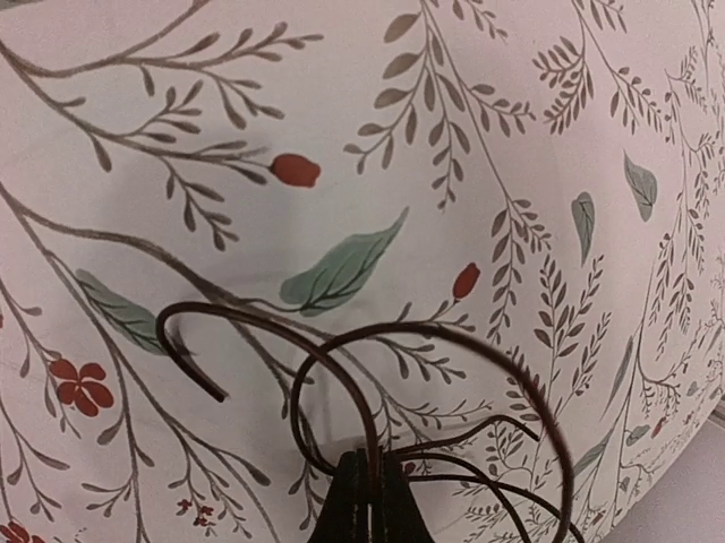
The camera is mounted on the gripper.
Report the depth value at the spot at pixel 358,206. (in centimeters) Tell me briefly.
8.1 centimeters from the camera.
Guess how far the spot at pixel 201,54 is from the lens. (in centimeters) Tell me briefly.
Maybe 6.2 centimeters.
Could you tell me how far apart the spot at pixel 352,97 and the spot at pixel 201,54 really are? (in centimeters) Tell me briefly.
Estimated: 3.2 centimeters.
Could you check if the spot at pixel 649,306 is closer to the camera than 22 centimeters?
Yep.
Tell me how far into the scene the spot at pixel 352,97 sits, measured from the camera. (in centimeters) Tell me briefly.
Close to 7.5 centimeters.
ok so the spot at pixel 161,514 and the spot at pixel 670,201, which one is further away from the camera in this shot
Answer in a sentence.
The spot at pixel 670,201 is further.
